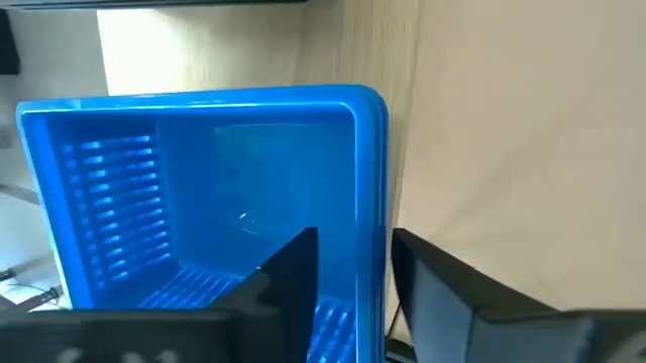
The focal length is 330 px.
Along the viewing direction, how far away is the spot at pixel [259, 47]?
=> 332 mm
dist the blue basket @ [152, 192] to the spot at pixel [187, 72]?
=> 221 mm
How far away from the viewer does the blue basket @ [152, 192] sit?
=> 213 mm
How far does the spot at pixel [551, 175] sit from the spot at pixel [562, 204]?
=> 25 mm
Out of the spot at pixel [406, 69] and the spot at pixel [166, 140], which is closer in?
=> The spot at pixel [166, 140]
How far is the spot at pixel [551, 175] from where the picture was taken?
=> 259 mm
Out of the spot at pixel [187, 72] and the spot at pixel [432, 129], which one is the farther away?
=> The spot at pixel [187, 72]
